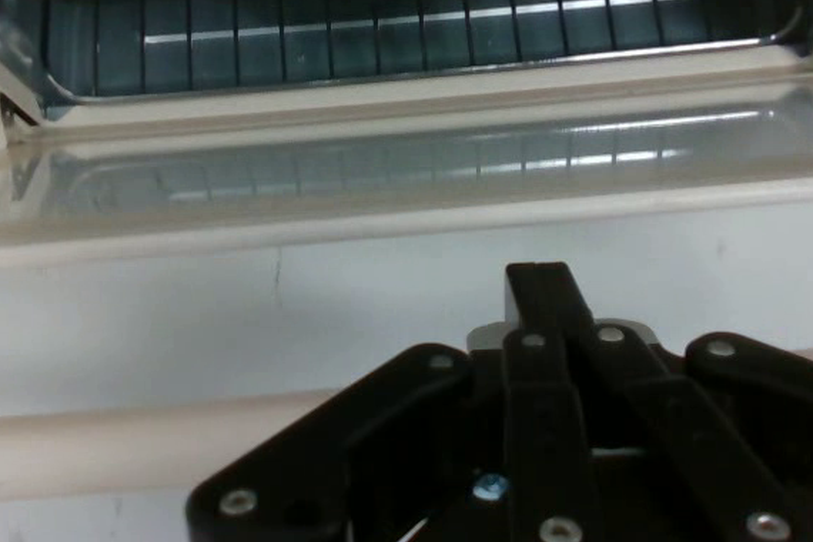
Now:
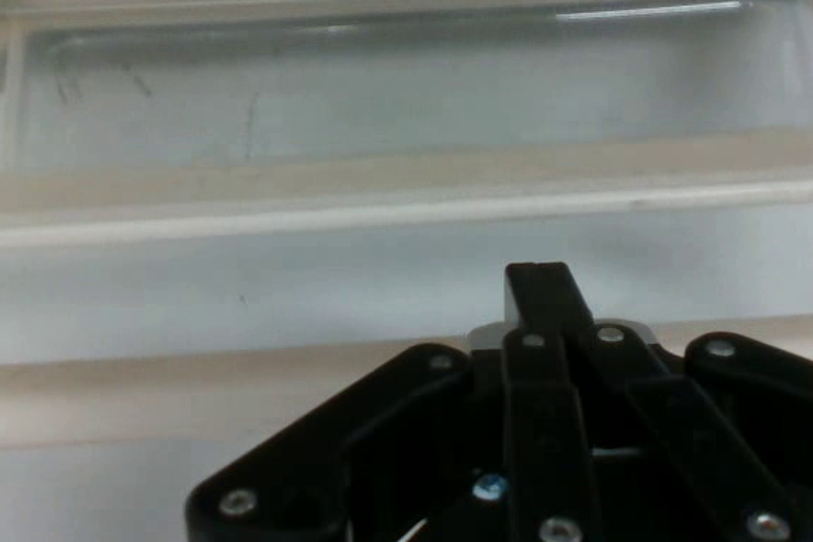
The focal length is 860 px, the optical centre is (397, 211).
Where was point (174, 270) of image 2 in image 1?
[211, 389]
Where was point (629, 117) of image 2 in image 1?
[641, 226]
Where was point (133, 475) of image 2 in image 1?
out of view
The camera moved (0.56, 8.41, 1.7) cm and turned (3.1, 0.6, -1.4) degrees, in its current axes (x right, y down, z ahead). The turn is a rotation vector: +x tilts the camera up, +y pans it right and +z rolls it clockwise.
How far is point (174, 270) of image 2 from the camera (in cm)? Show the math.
In image 1: (211, 389)
Lens distortion: small
Corrected for the turn = (211, 389) rotated by (-3.1, -0.6, 1.4) degrees = (194, 434)
Shift in y = 434 - 270 = 164 px
Pixels from centre = 434 - 211 = 223 px
Depth = (focal length × move down - pixels from centre × move ahead) / shift = (860 × 8.41 - 223 × 1.7) / 164 = (7232.6 - 379.1) / 164 = 6853.5 / 164 = 41.8 cm
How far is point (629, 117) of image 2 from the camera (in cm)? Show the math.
In image 1: (641, 226)
Lens distortion: small
Corrected for the turn = (641, 226) rotated by (-3.1, -0.6, 1.4) degrees = (631, 278)
Shift in y = 278 - 117 = 161 px
Pixels from centre = 278 - 211 = 67 px
Depth = (focal length × move down - pixels from centre × move ahead) / shift = (860 × 8.41 - 67 × 1.7) / 161 = (7232.6 - 113.9) / 161 = 7118.7 / 161 = 44.2 cm
